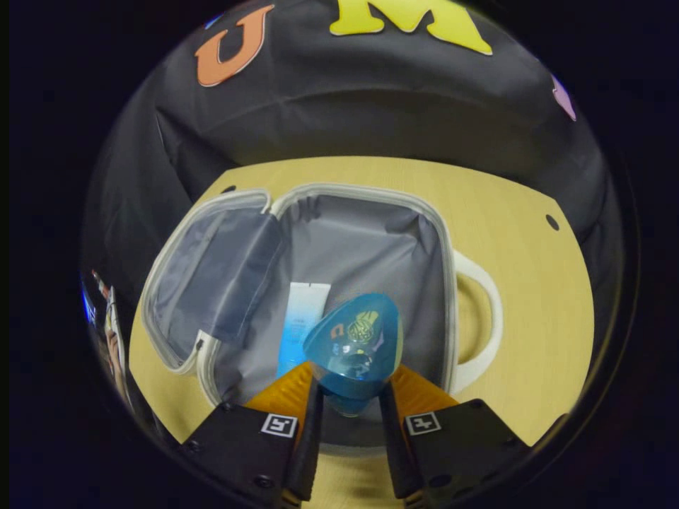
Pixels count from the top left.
Does the white suitcase @ (x=472, y=310) appear deeper in the image than the spot at (x=419, y=143)? No.
Which one is more distant from the lens: the wooden table @ (x=532, y=283) or the blue-capped bottle @ (x=354, y=339)? The wooden table.
how far the wooden table @ (x=532, y=283) from the blue-capped bottle @ (x=354, y=339)
No need to be exact. 35 cm.
Please report the distance between the lens and the spot at (x=485, y=166). No need to be exact. 52 cm.
distance camera the spot at (x=508, y=185)
No need to be exact. 43 cm.
What's the spatial distance between the spot at (x=537, y=306) and the white suitcase @ (x=472, y=310)? No need to be exact. 12 cm.
In three-dimensional space, how far apart are the spot at (x=419, y=143) and the spot at (x=312, y=400)? No need to be exact. 65 cm.
Which object has the greater depth, the spot at (x=532, y=326) or the spot at (x=312, y=400)? The spot at (x=532, y=326).
